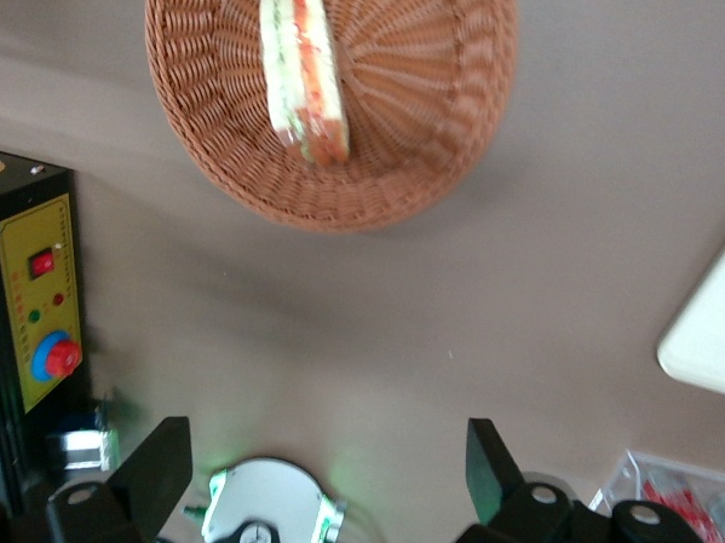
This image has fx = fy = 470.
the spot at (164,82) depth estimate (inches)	15.5
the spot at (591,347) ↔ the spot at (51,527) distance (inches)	20.9
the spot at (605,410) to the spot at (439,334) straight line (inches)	8.8
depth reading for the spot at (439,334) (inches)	21.1
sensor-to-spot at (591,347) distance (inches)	20.4
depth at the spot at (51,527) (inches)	3.8
